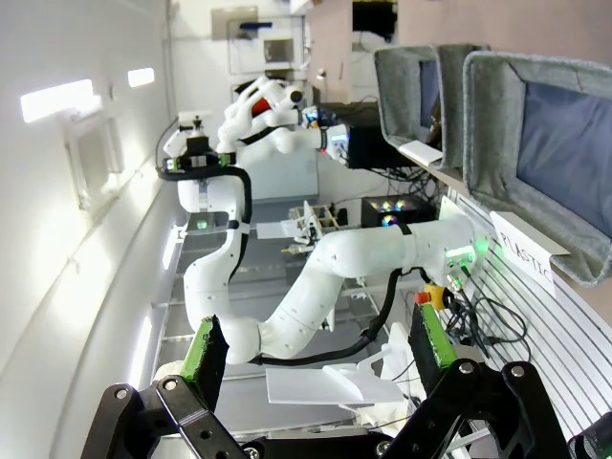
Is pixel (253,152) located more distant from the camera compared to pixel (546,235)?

Yes.

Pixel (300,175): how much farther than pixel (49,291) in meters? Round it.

Approximately 3.7 m.

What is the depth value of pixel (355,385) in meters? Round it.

Approximately 0.9 m.

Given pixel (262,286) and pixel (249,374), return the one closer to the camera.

Pixel (249,374).

